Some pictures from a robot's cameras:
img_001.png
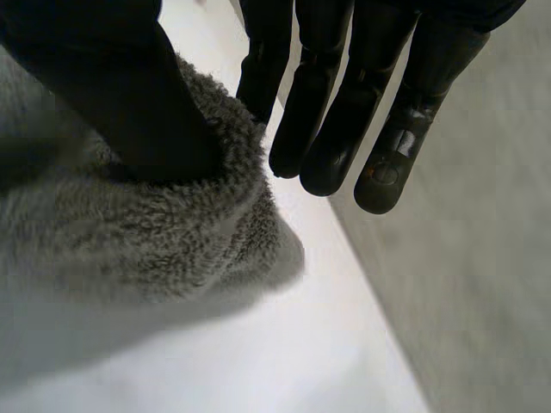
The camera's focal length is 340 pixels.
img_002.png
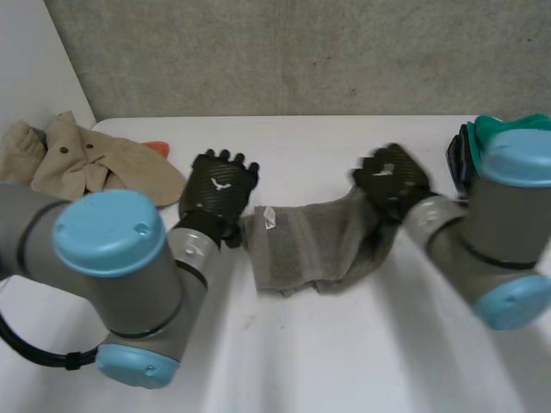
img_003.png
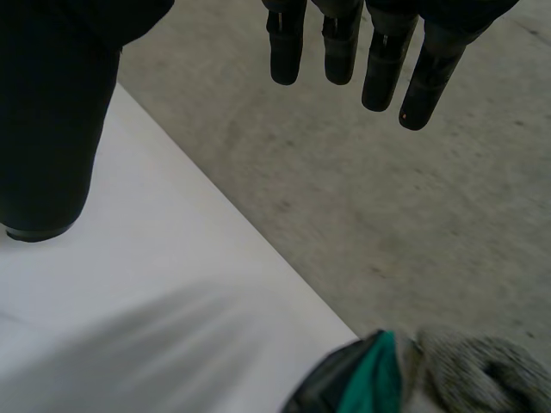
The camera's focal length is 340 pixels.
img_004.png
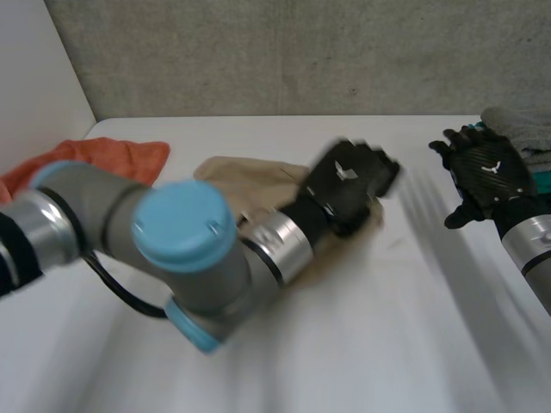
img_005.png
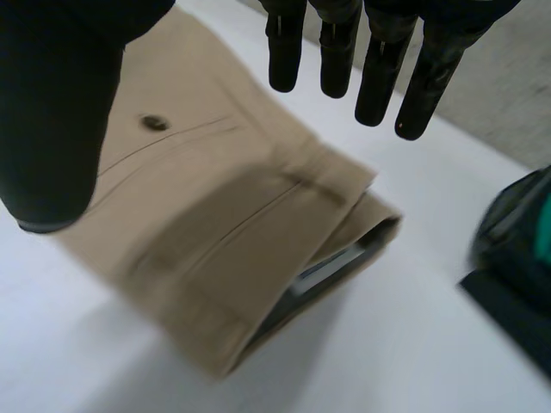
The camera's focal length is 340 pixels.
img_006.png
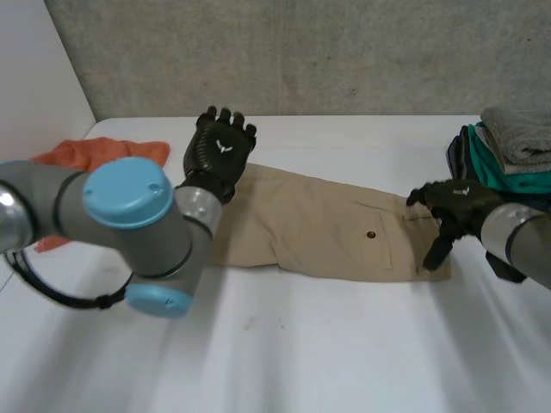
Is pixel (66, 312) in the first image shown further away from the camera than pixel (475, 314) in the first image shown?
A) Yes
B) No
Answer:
B)
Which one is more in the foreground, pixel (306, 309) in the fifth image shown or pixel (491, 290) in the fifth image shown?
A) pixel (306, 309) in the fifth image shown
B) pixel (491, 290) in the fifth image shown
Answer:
A)
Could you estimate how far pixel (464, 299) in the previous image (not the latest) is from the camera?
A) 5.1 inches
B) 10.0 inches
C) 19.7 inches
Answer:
B)
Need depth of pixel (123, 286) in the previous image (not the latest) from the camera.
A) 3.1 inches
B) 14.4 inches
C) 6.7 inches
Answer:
C)
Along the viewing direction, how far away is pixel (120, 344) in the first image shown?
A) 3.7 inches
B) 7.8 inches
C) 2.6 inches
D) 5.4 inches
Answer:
B)
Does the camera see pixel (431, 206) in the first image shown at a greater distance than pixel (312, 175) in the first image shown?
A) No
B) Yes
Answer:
B)
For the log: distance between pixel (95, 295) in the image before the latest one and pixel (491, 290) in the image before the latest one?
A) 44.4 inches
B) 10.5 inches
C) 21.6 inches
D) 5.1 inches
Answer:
B)
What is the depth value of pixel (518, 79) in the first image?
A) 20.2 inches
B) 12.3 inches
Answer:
A)
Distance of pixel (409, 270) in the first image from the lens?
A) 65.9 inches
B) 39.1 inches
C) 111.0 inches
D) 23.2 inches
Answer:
D)
